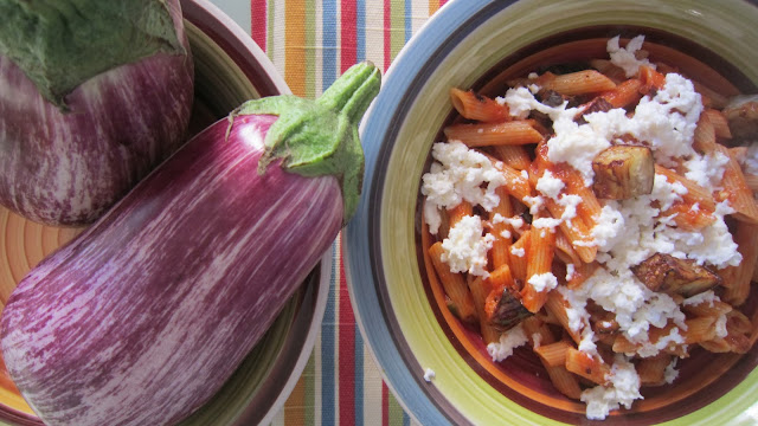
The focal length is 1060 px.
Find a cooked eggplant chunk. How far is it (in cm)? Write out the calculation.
Position in the image: (675, 275)
Endpoints: (631, 269), (720, 282)
Span in the image = √((720 - 631)² + (282 - 269)²) = 90 px
Real span ≈ 4.3 cm
Distance from the camera = focal length × real span / span in the image = 1060 × 4.3 / 90 = 50.6 cm
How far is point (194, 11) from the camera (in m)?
0.490
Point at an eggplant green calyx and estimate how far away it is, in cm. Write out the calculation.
Position in the image: (321, 130)
Endpoints: (259, 173), (380, 84)
Span in the image = √((380 - 259)² + (173 - 84)²) = 150 px
Real span ≈ 6.6 cm
Distance from the camera = focal length × real span / span in the image = 1060 × 6.6 / 150 = 46.6 cm
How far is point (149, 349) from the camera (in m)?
0.453
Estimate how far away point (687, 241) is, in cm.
51.6
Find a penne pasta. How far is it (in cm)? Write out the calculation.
Position in the image: (495, 133)
Endpoints: (445, 134), (540, 133)
Span in the image = √((540 - 445)² + (134 - 133)²) = 95 px
Real span ≈ 4.7 cm
Distance from the camera = focal length × real span / span in the image = 1060 × 4.7 / 95 = 52.4 cm
